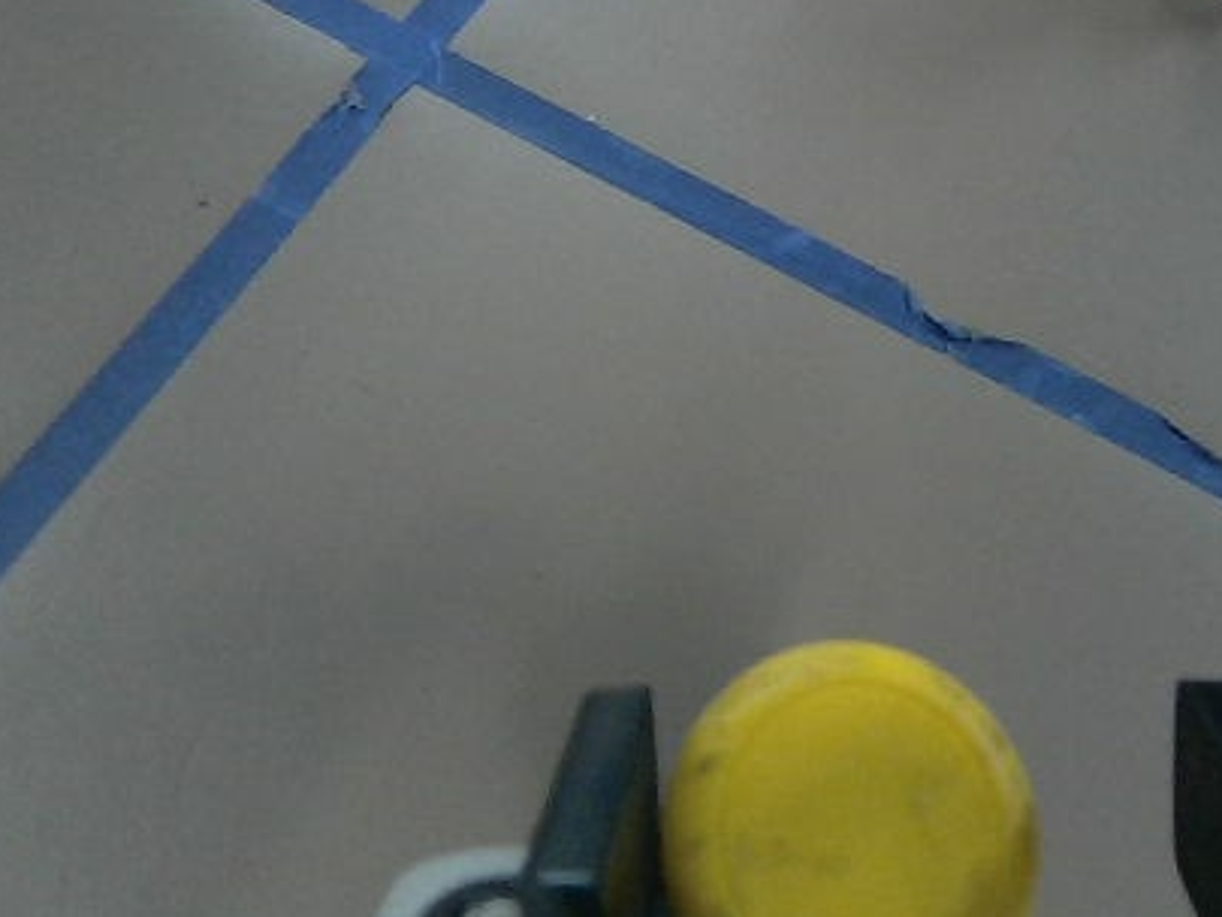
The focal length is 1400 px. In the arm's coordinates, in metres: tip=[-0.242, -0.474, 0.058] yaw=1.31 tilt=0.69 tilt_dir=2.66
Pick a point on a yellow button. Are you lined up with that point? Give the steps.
Yellow button: pixel (846, 818)
Spot straight below the gripper: (912, 758)
Gap right in the picture ≈ -0.012 m
Gap up in the picture ≈ -0.010 m
Picture right, in the arm's axes = (cos(yaw), sin(yaw)) = (cos(1.31), sin(1.31)) = (0.258, 0.966)
Picture up, in the arm's axes = (-sin(yaw), cos(yaw)) = (-0.966, 0.258)
Move = gap right × picture right + gap up × picture up = -0.012 × (0.258, 0.966) + (-0.010) × (-0.966, 0.258) = (0.007, -0.014) m
Target = tip + move = (-0.242, -0.474) + (0.007, -0.014) = (-0.235, -0.488) m
Distance to move = √(0.007² + (-0.014)²) = 0.016 m
Lined up (within 0.02 m)? 0.016 < 0.02, so yes
